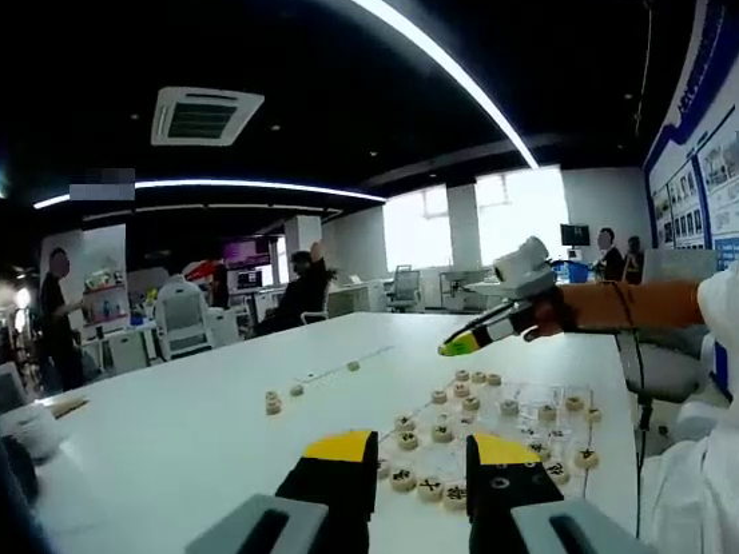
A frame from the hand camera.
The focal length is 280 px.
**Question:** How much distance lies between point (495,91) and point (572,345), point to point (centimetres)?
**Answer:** 302.3 centimetres

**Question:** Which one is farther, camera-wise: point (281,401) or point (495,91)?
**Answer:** point (495,91)

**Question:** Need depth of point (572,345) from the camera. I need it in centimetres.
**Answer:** 52.7 centimetres

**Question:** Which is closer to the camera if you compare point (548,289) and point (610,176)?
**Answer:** point (548,289)

